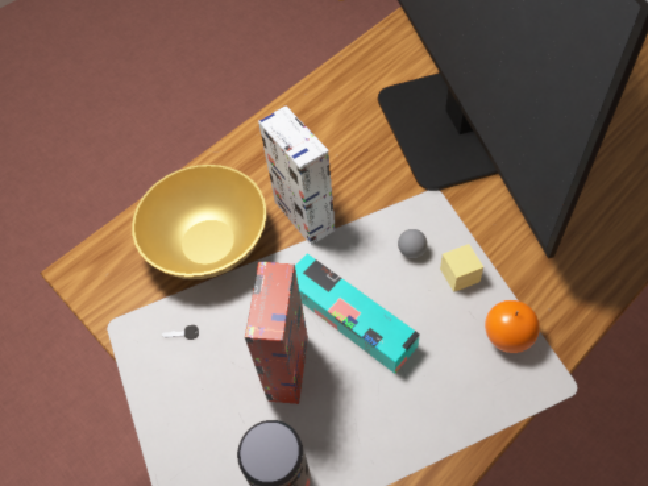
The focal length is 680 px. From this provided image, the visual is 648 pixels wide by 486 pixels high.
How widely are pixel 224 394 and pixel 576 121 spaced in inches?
20.10

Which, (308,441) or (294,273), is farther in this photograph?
(308,441)

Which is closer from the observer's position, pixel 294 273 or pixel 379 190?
pixel 294 273

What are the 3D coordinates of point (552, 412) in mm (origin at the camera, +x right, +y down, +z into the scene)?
(566, 421, 1716)

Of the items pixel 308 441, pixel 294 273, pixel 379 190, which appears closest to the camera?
pixel 294 273

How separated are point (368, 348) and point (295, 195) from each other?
216 millimetres

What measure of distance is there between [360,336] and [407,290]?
11.0cm

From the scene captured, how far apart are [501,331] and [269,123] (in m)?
0.378

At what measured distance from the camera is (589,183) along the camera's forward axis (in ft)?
3.229

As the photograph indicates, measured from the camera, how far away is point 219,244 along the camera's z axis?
96.0cm

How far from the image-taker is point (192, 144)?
2270 millimetres

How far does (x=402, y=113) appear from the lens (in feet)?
3.495

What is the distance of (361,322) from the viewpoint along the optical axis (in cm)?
84.5

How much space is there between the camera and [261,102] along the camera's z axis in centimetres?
235.7

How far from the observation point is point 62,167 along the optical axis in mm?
2248

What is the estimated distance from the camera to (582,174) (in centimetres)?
69.4

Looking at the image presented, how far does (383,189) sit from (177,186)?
11.82 inches

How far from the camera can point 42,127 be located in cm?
235.6

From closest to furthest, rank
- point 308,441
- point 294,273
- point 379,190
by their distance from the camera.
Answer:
point 294,273, point 308,441, point 379,190

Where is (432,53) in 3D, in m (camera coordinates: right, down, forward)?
(0.163, -0.284, 1.017)

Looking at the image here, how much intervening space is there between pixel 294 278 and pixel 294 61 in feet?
6.128

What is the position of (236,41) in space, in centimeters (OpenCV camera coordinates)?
(-33.0, -75.9, 253.7)
